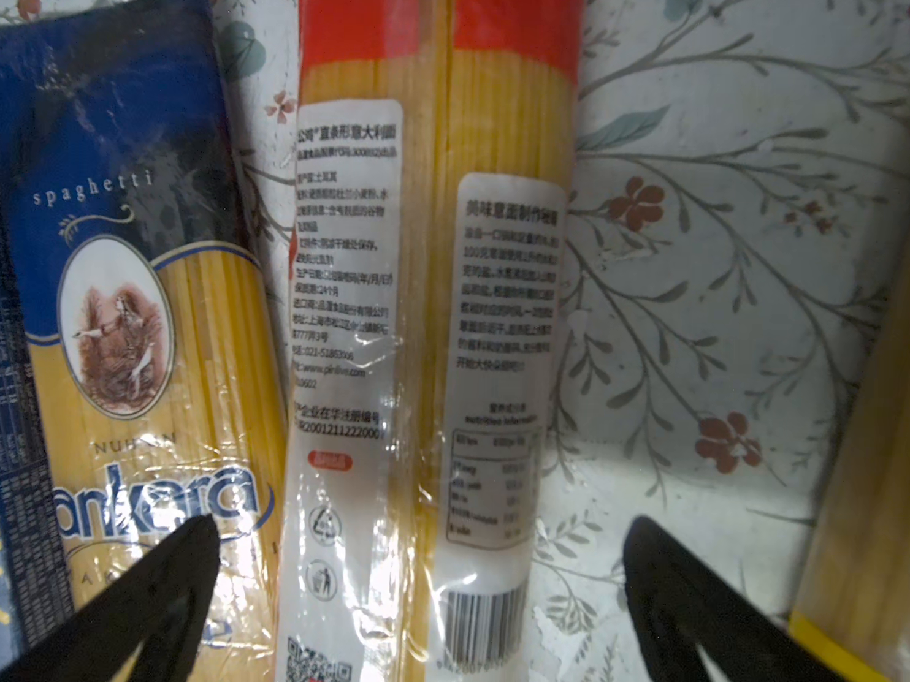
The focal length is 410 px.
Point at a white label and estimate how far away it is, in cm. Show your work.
Pixel: (350, 132)
Edges: (294, 388), (392, 392)
Span in the image = √((392 − 294)² + (392 − 388)²) = 98 px
Actual span ≈ 3.0 cm
Distance from the camera = focal length × actual span / span in the image = 410 × 3.0 / 98 = 12.6 cm
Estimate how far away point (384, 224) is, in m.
0.114
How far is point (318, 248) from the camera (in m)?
0.121
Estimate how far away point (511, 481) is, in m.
0.111
